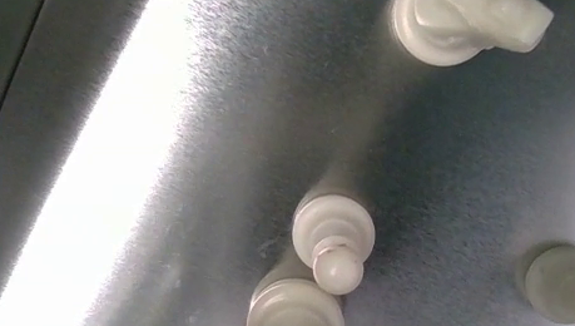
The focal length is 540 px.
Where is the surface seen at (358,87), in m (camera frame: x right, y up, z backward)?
(0.014, 0.014, -0.105)

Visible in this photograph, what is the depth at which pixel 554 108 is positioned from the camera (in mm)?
104

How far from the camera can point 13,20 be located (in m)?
0.096

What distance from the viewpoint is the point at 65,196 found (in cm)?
11.1

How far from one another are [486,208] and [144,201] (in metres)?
0.070

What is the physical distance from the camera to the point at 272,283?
0.109m

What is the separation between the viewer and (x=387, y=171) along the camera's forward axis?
0.107m

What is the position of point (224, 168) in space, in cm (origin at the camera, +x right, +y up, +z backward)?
(-1.3, -0.1, -10.9)

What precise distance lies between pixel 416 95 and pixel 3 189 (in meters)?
0.086

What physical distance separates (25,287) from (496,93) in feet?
0.347

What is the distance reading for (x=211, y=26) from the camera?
10.4cm

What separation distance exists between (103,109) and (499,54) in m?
0.077

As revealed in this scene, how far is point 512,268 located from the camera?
4.33 inches

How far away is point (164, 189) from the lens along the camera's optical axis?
11.0cm

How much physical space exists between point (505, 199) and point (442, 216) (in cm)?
1.3

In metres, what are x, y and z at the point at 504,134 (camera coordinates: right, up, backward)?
(0.042, 0.005, -0.105)

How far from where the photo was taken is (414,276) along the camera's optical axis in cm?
11.1
